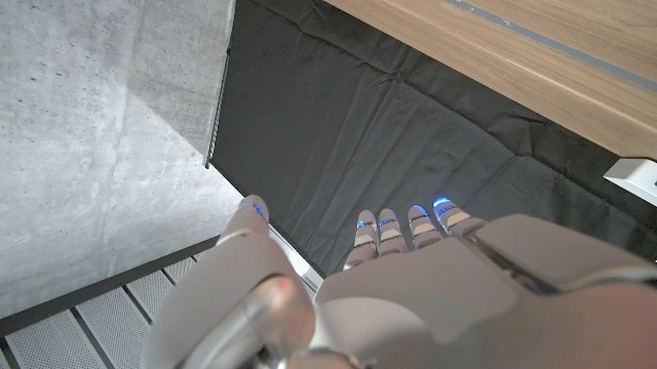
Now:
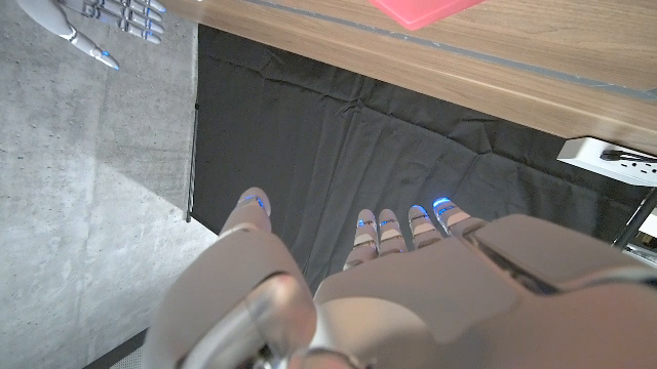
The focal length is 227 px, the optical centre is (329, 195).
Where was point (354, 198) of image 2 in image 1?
[374, 177]
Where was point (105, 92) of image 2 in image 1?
[141, 20]
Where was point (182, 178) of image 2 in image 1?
[206, 124]
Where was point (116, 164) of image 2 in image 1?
[146, 98]
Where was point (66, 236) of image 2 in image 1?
[96, 159]
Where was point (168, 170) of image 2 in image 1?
[194, 113]
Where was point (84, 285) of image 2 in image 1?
[109, 207]
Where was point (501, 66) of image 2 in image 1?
[575, 60]
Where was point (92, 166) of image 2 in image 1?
[124, 95]
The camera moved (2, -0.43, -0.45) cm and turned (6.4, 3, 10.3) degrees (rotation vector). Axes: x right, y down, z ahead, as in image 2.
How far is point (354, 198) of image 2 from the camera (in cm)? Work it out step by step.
Match in image 1: (374, 177)
Lens distortion: small
Without the rotation = (374, 177) rotated by (-6.4, -3, -10.3) degrees = (360, 196)
Parallax in x = 360 − 354 = 6 px, too small to triangulate
Depth ≈ 84.3 cm
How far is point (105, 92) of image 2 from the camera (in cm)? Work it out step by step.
Match in image 1: (141, 20)
Lens distortion: small, but non-square pixels can throw off triangulation
Depth ≈ 80.4 cm
